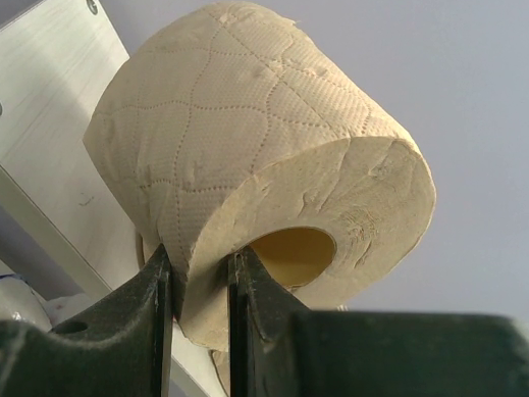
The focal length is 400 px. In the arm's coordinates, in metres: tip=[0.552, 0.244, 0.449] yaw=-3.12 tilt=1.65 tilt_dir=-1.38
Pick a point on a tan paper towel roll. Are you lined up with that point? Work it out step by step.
Tan paper towel roll: at (230, 139)
Going straight down, the gripper lands at: (206, 250)
Offset right in the image ≈ -0.044 m (measured in the arm's xy plane; from this camera angle, the point appears right of the landing spot)
Offset up in the image ≈ -0.007 m (measured in the arm's xy plane; from this camera angle, the point appears above the landing spot)
Image right, in the arm's axes = (cos(yaw), sin(yaw)) = (cos(-3.12), sin(-3.12)) = (-1.000, -0.022)
Image up, in the arm's axes = (-sin(yaw), cos(yaw)) = (0.022, -1.000)
Move = offset right * image right + offset up * image up = -0.044 * (-1.000, -0.022) + (-0.007) * (0.022, -1.000) = (0.044, 0.008) m
Goal = tip + move = (0.552, 0.244) + (0.044, 0.008) = (0.596, 0.252) m
Length of the move = sqrt(0.044^2 + 0.008^2) = 0.045 m
Lined up (within 0.02 m)? 0.045 >= 0.02, so no
